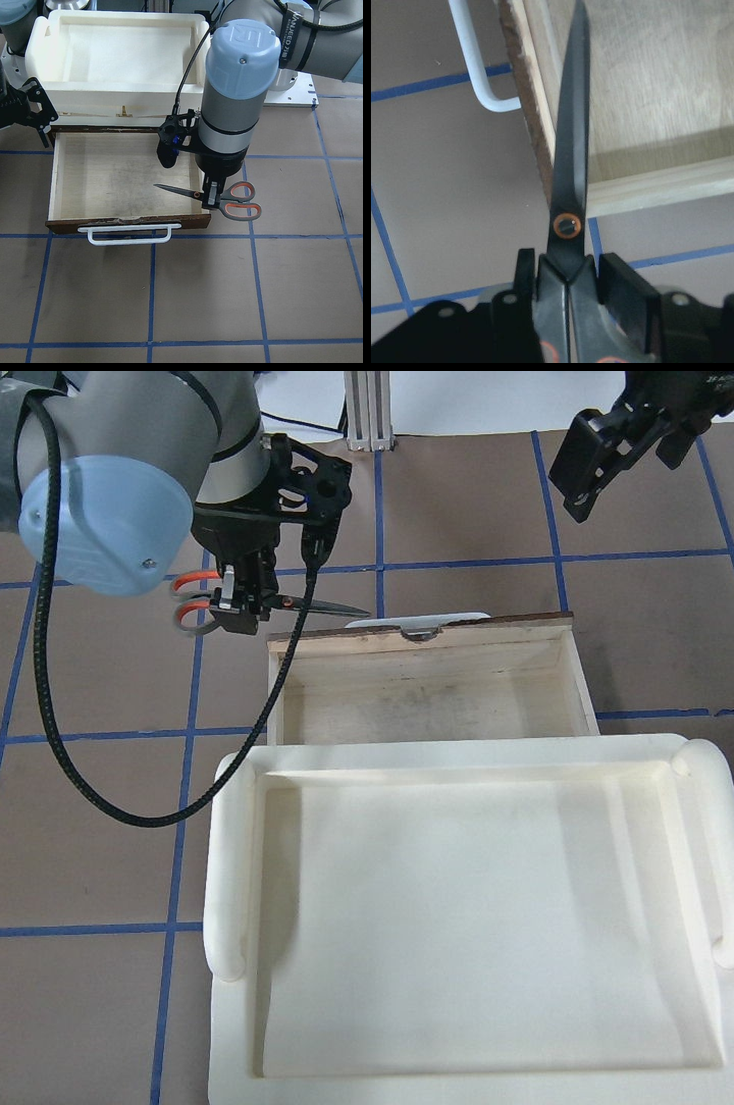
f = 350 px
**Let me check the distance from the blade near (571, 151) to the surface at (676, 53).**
0.211 m

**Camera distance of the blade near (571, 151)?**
0.134 m

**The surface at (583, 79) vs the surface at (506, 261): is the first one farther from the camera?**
No

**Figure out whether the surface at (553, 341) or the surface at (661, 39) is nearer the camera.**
The surface at (553, 341)

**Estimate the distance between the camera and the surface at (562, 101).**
0.134 m

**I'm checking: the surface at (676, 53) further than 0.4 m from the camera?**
No

